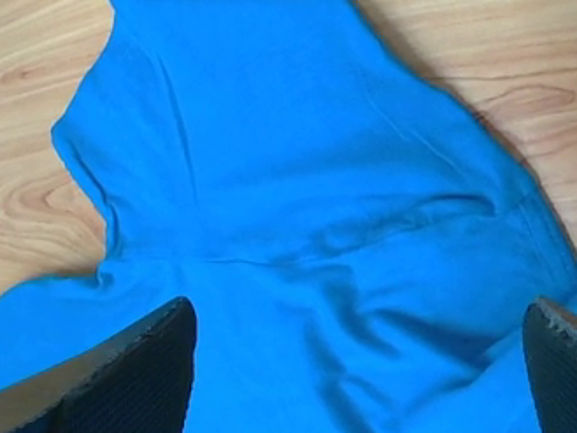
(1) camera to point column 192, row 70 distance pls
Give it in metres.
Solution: 0.303 metres.
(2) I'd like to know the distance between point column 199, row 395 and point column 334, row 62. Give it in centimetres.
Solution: 18.3 centimetres.
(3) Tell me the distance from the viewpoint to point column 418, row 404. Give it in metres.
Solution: 0.267 metres.
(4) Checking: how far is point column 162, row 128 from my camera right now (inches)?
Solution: 12.7 inches.
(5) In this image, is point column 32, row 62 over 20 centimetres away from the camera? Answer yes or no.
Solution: Yes.
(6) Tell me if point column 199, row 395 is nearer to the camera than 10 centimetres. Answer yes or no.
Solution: No.
